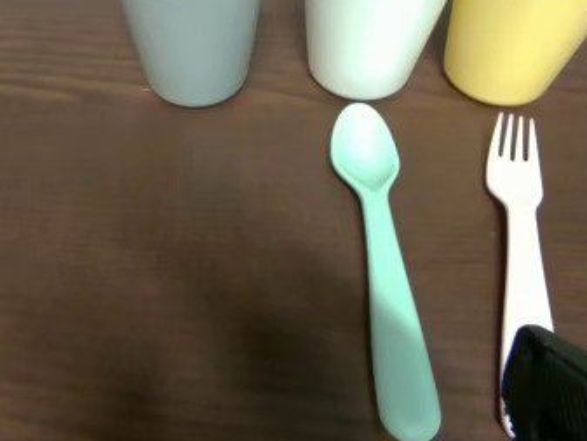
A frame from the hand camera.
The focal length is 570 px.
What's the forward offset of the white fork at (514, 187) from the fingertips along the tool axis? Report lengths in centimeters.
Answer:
I'd say 16.4 centimeters.
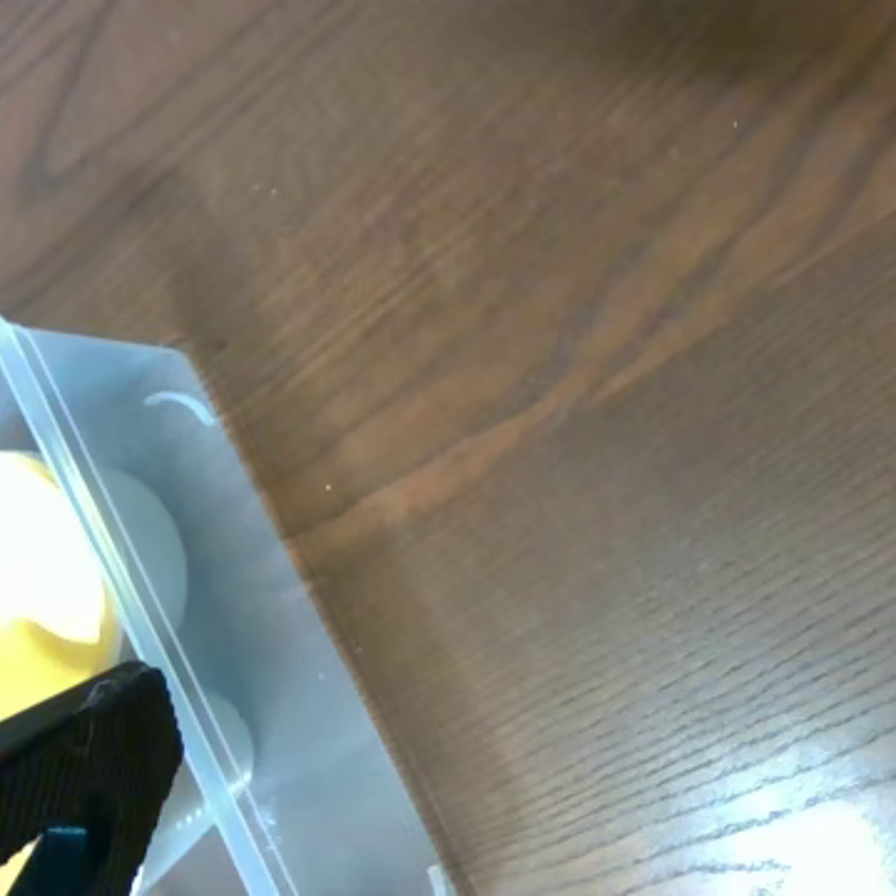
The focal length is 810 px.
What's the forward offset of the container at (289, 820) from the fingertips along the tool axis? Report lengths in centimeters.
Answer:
I'd say 18.8 centimeters.
